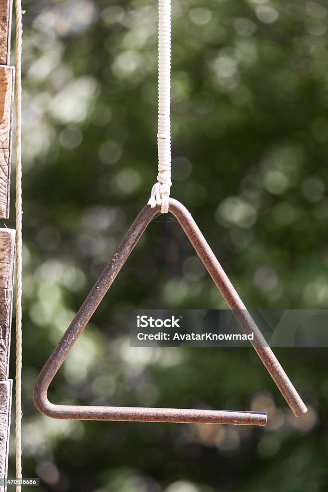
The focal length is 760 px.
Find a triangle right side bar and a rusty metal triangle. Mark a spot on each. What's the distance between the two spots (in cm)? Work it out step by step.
Triangle right side bar: pixel (237, 307), depth ≈ 75.2 cm
Rusty metal triangle: pixel (147, 411), depth ≈ 73.6 cm
Gap in the image plane ≈ 13.2 cm
Depth gap = 75.2 - 73.6 = 1.6 cm
Total distance = sqrt(gap in the image plane^2 + depth gap^2) = sqrt(13.2^2 + 1.6^2) = 13.3 cm
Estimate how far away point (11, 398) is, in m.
0.784
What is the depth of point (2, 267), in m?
0.769
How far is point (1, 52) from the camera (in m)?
0.766
